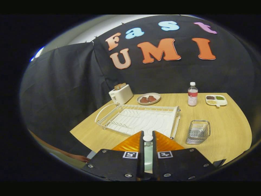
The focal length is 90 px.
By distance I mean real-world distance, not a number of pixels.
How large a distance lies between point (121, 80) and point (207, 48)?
98.3cm

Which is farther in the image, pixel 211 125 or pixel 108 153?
pixel 211 125

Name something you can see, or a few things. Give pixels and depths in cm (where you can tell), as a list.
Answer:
- wooden table (227,128)
- white wire dish rack (137,118)
- clear bottle (192,94)
- white toaster (121,94): 73.5 cm
- metal mesh basket (197,132)
- oval dish (148,98): 70.8 cm

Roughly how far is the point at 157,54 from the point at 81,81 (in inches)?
37.11

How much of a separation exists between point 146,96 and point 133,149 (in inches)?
28.00

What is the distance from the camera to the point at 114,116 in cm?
62.7

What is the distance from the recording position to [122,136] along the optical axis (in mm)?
435

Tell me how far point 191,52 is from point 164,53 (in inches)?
9.14

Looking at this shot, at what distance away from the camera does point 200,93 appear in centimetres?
54.2

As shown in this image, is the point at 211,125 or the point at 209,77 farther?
the point at 209,77

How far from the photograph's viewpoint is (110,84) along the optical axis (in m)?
1.151

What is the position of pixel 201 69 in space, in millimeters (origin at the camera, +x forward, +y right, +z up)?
(506, 548, 268)

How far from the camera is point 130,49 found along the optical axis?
0.754 metres

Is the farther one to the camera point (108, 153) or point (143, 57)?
point (143, 57)

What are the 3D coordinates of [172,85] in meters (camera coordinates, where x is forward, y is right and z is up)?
(0.730, 0.372, 0.135)

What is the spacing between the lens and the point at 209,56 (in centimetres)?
40.6

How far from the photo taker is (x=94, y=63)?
3.445 feet

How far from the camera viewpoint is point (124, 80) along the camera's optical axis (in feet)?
3.376
